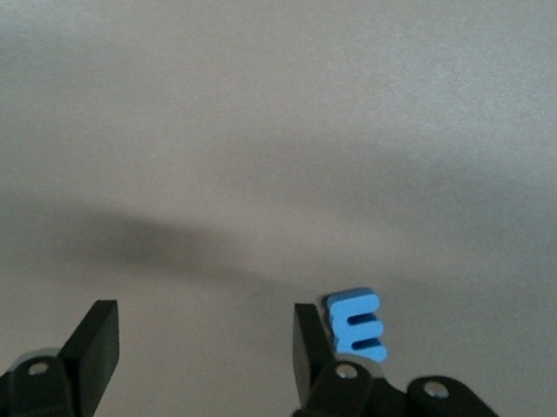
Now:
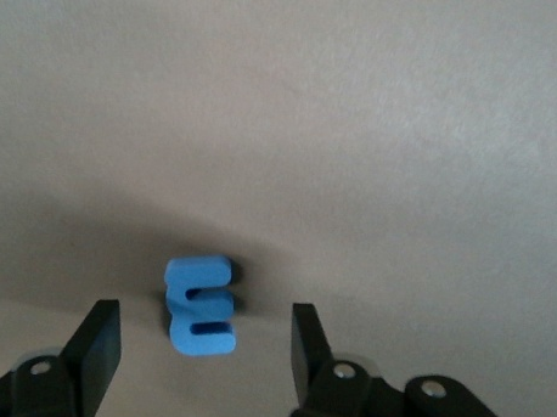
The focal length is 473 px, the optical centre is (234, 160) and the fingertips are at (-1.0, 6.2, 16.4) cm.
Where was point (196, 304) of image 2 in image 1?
[355, 327]
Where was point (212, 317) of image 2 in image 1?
[368, 336]
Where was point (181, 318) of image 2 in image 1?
[345, 338]
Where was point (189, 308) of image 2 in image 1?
[350, 330]
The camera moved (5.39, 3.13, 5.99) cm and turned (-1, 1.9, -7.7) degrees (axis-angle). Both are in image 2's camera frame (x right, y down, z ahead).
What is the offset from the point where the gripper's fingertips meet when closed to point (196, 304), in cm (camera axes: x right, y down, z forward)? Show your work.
In image 1: (355, 327)
Lens distortion: small
Corrected for the turn = (355, 327) rotated by (1, -1.9, 7.7) degrees = (315, 330)
Shift in x = 315 - 196 = 119 px
Pixels from centre = 315 - 234 = 81 px
Depth = (focal length × move right - pixels from centre × move ahead) / shift = (473 × 5.39 - 81 × 5.99) / 119 = (2549.47 - 485.19) / 119 = 2064.28 / 119 = 17.3 cm
Right of the camera = (x - centre x) × depth / focal length = (196 - 234) × 17.3 / 473 = -1.4 cm
Down from the camera = (y - centre y) × depth / focal length = (304 - 160) × 17.3 / 473 = 5.3 cm
Offset = (right, down, depth) - fingertips = (-1.4, 5.3, 17.3) - (-1.0, 6.2, 16.4) = (-0.4, -0.9, 0.9) cm
Between the fingers? maybe
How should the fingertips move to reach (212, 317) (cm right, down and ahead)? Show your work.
In image 1: (368, 336)
Lens distortion: small
Corrected for the turn = (368, 336) rotated by (1, -1.9, 7.7) degrees = (327, 340)
Shift in x = 327 - 212 = 115 px
Pixels from centre = 327 - 234 = 93 px
Depth = (focal length × move right - pixels from centre × move ahead) / shift = (473 × 5.39 - 93 × 5.99) / 115 = (2549.47 - 557.07) / 115 = 1992.4 / 115 = 17.3 cm
Right of the camera = (x - centre x) × depth / focal length = (212 - 234) × 17.3 / 473 = -0.8 cm
Down from the camera = (y - centre y) × depth / focal length = (317 - 160) × 17.3 / 473 = 5.7 cm
Offset = (right, down, depth) - fingertips = (-0.8, 5.7, 17.3) - (-1.0, 6.2, 16.4) = (0.2, -0.5, 0.9) cm
Between the fingers? maybe
